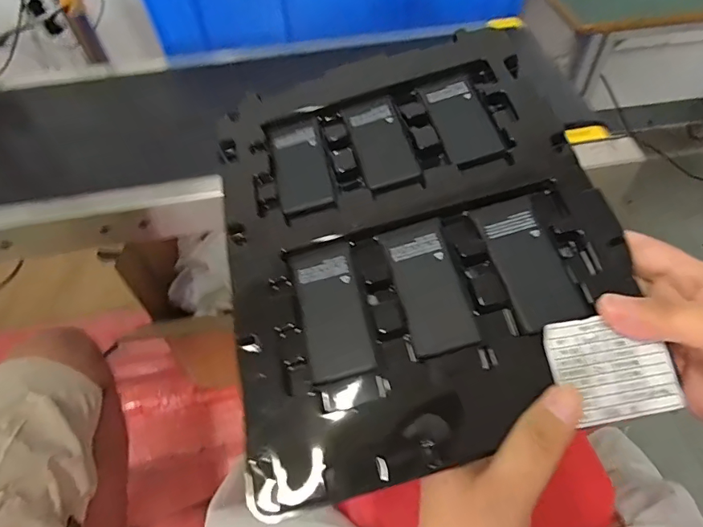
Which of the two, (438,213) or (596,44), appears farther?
(596,44)

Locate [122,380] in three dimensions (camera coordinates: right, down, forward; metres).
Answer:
(-0.525, 0.269, 1.086)

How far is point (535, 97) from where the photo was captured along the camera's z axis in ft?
0.95

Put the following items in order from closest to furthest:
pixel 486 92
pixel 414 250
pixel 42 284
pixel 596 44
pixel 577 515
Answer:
pixel 414 250 < pixel 486 92 < pixel 577 515 < pixel 596 44 < pixel 42 284

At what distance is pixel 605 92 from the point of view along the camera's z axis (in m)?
1.22

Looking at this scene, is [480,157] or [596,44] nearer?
[480,157]

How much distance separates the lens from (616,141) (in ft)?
1.41

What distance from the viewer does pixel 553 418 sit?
0.668 ft

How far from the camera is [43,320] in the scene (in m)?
1.31

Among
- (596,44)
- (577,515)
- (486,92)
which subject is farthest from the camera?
(596,44)

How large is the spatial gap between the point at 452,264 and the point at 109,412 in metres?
0.60

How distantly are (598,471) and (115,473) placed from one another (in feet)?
2.03

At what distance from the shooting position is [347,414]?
0.745ft

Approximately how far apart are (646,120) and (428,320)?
5.690ft

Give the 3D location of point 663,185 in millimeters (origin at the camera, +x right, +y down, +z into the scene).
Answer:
(946, -237, 1347)

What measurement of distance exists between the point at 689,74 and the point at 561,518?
5.025 feet

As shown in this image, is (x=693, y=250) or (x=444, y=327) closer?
(x=444, y=327)

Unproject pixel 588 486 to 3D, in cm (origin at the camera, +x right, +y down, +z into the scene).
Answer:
(27.0, 25.3, 51.4)

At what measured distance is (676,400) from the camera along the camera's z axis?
0.719 feet

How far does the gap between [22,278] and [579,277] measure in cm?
143.6

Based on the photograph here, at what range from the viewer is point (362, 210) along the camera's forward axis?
0.910 feet

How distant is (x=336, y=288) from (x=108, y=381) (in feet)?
1.82

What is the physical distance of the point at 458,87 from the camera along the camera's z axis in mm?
311
